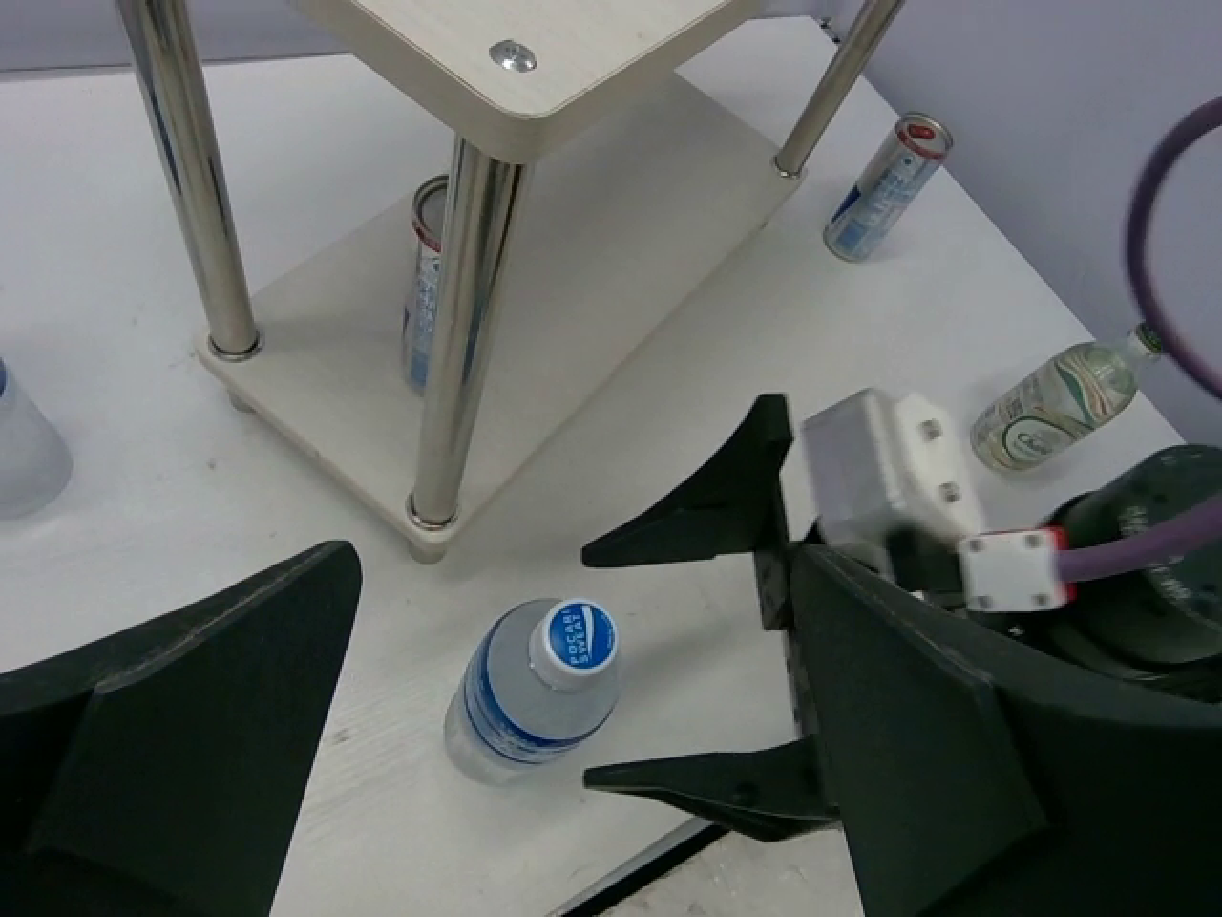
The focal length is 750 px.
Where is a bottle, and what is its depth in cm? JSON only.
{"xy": [537, 692], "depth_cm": 28.5}
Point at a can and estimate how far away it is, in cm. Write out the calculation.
Pixel: (919, 144)
Edge pixels: (864, 172), (908, 203)
Span in pixels = sqrt((908 - 864)**2 + (203 - 172)**2) = 54 px
Physical span ~ 4.7 cm
Depth = focal length * physical span / span in pixels = 750 * 4.7 / 54 = 65.3 cm
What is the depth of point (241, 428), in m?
0.488
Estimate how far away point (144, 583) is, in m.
0.429
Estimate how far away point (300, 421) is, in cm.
42.9
